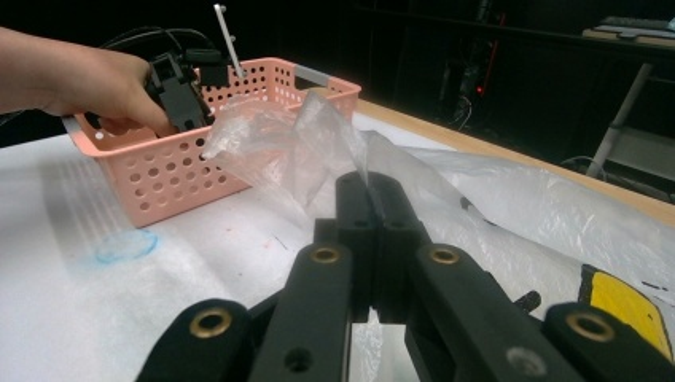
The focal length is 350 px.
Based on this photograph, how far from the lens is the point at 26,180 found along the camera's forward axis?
14.97 inches

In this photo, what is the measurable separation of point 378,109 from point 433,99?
1.150 metres

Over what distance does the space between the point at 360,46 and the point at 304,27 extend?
9.92 inches

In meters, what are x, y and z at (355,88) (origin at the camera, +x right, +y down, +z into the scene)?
(0.023, -0.124, 0.418)

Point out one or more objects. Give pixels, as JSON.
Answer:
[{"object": "film", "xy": [308, 150]}]

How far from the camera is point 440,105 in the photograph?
5.841 feet

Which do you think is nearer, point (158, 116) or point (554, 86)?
point (158, 116)

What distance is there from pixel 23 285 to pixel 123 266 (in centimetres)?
6.8

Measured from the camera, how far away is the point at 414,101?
5.306ft

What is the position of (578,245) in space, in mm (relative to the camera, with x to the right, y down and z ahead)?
(202, 46, 287)

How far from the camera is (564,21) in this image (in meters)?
1.593

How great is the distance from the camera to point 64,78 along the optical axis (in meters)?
0.289

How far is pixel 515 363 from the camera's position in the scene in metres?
0.046

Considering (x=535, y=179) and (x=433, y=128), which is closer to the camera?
(x=535, y=179)

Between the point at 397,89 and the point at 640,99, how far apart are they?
2.941 ft

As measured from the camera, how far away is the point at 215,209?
344 millimetres

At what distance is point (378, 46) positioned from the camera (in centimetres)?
146.7

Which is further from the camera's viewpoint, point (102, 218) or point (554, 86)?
point (554, 86)
